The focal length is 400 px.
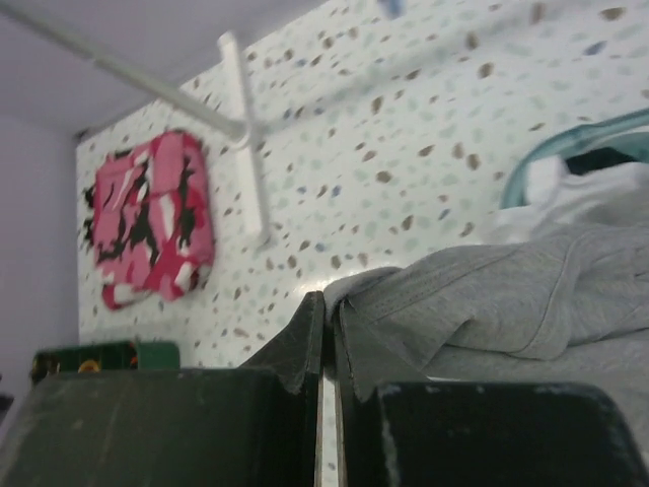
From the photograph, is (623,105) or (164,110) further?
(164,110)

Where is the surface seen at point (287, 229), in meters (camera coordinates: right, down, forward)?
(-0.066, -0.029, 0.589)

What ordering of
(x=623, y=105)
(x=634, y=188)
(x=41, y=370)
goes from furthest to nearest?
(x=41, y=370) > (x=623, y=105) > (x=634, y=188)

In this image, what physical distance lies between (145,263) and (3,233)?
0.33 m

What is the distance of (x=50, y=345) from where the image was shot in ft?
2.61

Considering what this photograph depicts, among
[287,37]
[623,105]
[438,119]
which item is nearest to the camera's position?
[623,105]

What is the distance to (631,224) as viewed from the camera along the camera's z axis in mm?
331

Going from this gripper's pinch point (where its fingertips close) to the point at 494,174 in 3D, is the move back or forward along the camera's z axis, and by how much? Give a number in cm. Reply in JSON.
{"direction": "forward", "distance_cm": 30.9}

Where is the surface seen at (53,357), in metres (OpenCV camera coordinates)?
(-0.498, 0.192, 0.702)

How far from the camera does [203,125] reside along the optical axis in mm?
698

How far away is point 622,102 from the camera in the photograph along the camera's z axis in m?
0.41

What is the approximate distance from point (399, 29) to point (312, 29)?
144 mm

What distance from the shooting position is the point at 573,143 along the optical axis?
1.141 ft

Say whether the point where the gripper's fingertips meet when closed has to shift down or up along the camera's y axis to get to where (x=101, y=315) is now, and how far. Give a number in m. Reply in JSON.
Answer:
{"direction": "down", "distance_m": 0.111}

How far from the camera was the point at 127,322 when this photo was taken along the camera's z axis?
740 millimetres

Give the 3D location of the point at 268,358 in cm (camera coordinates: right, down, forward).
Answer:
(-1.3, 2.2, 8.2)

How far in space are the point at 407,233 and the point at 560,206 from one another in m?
0.19

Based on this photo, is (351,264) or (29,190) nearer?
(351,264)

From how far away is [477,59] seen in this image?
1.580ft

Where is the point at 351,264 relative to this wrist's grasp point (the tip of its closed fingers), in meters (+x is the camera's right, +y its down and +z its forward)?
(0.026, 0.001, 0.384)

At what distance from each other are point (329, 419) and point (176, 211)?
622 mm

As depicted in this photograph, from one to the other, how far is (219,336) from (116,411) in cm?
63.2

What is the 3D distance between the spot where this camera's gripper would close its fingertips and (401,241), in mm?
366

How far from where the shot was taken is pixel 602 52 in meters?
0.42

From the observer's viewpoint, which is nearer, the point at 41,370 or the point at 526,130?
the point at 526,130

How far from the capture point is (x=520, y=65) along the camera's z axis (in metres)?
0.46

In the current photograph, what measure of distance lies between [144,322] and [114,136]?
39.9 cm
